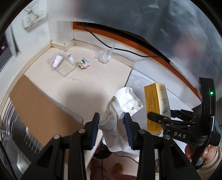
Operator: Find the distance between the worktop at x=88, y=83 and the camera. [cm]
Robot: ~35.4 centimetres
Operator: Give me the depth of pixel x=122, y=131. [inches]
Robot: ~4.6 inches
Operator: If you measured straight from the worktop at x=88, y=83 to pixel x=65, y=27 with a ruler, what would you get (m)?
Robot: ~0.346 metres
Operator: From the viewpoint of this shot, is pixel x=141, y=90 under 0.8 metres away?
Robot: Yes
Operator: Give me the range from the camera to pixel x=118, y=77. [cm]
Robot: ~40.0 centimetres
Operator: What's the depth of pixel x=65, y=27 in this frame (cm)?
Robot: ~30.1 centimetres
